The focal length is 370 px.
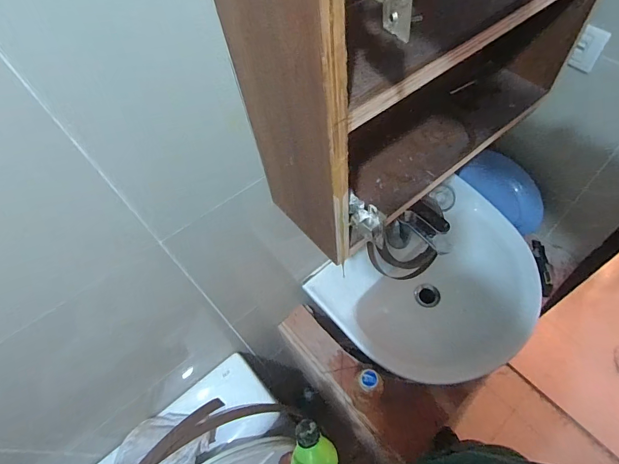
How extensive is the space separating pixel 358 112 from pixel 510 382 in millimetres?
1440

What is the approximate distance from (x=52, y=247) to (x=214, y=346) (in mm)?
350

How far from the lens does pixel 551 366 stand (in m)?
1.358

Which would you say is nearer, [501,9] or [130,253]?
[501,9]

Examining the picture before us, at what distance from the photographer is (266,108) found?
357 mm

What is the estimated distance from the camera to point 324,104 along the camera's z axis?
26.9 cm

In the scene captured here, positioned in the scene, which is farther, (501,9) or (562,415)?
(562,415)

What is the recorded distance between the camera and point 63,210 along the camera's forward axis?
2.169ft

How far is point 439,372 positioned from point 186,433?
49.3 centimetres

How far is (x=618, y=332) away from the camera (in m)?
1.330

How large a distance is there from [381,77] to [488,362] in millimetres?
637

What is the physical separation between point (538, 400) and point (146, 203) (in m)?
1.514

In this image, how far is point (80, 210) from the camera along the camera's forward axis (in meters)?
0.677

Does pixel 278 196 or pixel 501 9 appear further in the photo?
pixel 278 196

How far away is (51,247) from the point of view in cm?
64.4

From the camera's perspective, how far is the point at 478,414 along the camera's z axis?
4.121ft

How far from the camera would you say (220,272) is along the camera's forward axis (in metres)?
0.815

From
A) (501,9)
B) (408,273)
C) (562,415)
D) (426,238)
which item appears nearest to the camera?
(501,9)

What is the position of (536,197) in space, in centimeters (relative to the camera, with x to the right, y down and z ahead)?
(51.1, -7.6, 76.8)

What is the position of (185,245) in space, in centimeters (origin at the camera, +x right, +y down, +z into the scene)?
(-24.3, 2.7, 76.4)

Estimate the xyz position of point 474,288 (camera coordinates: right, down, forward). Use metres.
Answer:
(0.389, 0.132, 0.822)

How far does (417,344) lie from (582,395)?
3.326 ft

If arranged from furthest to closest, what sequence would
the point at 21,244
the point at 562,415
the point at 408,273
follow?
the point at 562,415 > the point at 408,273 > the point at 21,244
